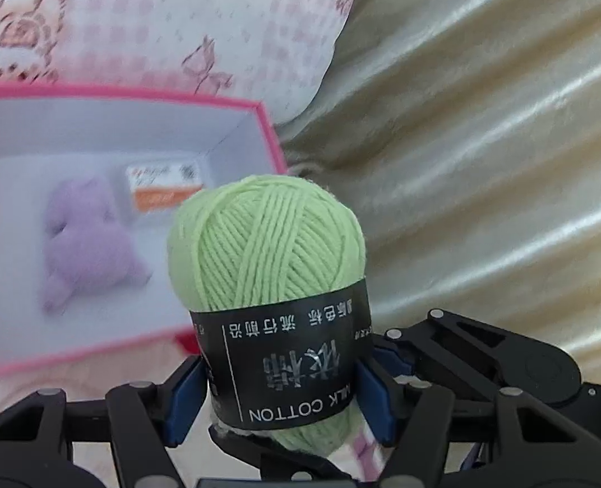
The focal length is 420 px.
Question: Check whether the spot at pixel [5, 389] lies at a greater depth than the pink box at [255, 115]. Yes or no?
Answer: No.

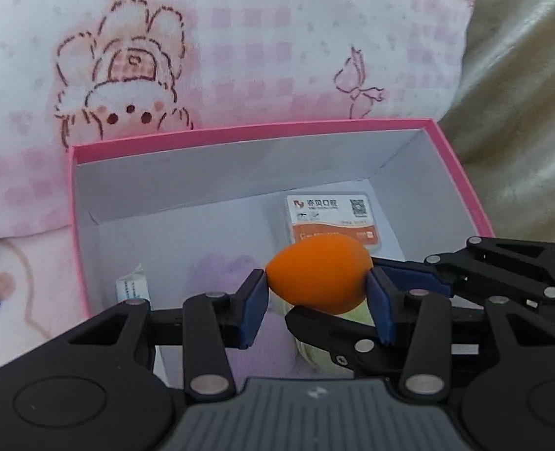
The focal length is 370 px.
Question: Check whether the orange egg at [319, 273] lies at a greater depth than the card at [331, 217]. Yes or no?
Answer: No.

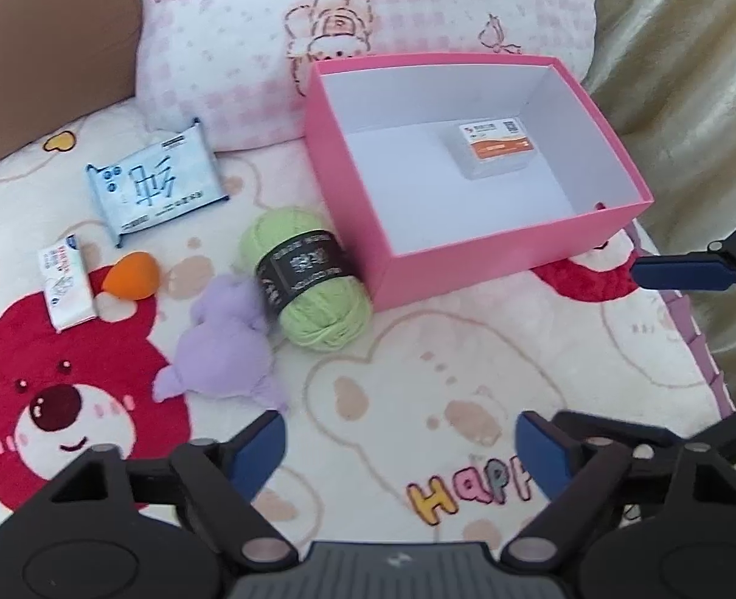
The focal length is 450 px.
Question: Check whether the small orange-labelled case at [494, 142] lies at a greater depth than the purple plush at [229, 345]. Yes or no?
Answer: Yes.

